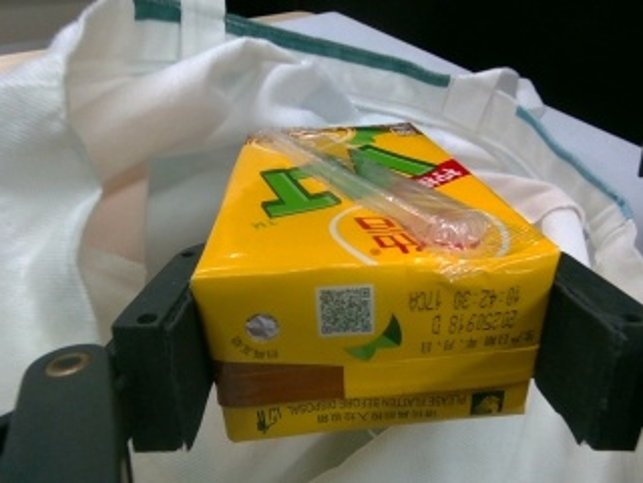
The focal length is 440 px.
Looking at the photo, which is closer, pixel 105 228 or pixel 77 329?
pixel 77 329

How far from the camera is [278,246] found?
80mm

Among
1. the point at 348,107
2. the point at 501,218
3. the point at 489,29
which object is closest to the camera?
the point at 501,218

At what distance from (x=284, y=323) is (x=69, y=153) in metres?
0.076

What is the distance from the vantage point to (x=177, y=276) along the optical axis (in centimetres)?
8.0

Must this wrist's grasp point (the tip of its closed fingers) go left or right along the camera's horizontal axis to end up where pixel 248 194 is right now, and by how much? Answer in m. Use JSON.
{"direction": "left", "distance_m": 0.028}

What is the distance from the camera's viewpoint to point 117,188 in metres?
0.183

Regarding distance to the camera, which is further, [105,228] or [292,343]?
[105,228]

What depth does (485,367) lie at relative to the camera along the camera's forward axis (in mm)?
82

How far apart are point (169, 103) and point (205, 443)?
0.121 metres

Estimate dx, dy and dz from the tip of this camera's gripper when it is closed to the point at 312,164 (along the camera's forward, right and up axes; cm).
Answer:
(1.1, -1.3, 3.0)

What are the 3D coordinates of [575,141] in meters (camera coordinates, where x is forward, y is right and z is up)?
(0.372, 0.219, 0.086)

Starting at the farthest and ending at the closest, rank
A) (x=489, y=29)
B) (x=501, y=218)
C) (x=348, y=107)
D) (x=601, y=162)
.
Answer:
(x=489, y=29) → (x=601, y=162) → (x=348, y=107) → (x=501, y=218)

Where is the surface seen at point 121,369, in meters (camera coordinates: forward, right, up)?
(0.067, -0.031, -0.020)

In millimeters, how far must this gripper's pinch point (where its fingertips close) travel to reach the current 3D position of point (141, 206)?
123

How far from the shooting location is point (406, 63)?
10.63 inches

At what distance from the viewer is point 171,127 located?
17.5cm

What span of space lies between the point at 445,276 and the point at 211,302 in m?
0.040

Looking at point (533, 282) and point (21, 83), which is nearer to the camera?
point (533, 282)

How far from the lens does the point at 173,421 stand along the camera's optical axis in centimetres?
7.0

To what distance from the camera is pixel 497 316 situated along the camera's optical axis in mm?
78

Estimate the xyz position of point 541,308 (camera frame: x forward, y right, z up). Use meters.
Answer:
(0.078, 0.040, -0.012)

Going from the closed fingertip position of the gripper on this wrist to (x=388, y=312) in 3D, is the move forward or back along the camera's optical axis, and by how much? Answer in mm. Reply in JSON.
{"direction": "back", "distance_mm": 37}

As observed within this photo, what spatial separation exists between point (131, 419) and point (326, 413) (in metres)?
0.035

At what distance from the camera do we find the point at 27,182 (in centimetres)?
10.9

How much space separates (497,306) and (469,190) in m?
0.033
